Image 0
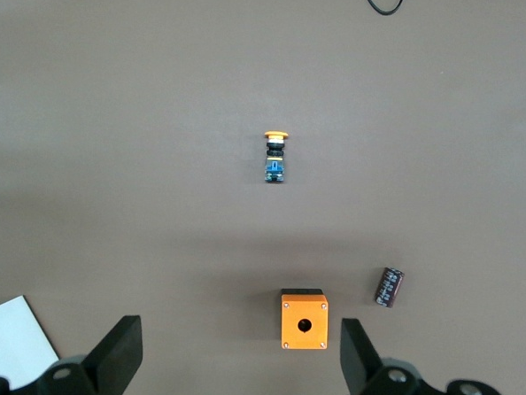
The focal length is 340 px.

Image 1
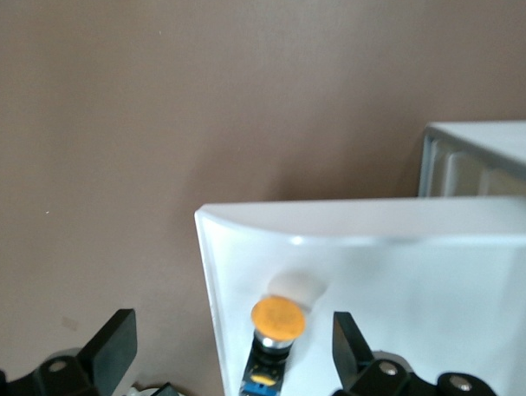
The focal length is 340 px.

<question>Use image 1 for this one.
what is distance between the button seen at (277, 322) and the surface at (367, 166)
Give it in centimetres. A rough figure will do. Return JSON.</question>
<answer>{"result_cm": 25}</answer>
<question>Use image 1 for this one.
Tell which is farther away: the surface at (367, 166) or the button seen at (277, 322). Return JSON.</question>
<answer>{"result": "surface at (367, 166)"}</answer>
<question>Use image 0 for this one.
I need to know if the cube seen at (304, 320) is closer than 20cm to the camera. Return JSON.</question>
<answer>{"result": false}</answer>
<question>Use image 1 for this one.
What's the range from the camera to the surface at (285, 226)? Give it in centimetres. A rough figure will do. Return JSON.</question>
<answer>{"result_cm": 20}</answer>
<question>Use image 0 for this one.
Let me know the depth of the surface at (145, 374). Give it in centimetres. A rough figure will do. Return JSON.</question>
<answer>{"result_cm": 61}</answer>
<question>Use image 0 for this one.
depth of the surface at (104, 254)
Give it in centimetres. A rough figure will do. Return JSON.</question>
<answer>{"result_cm": 60}</answer>
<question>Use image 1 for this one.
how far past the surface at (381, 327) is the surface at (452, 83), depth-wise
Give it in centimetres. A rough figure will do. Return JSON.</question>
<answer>{"result_cm": 13}</answer>
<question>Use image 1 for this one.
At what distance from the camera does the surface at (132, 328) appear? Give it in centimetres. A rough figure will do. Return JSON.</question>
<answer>{"result_cm": 15}</answer>
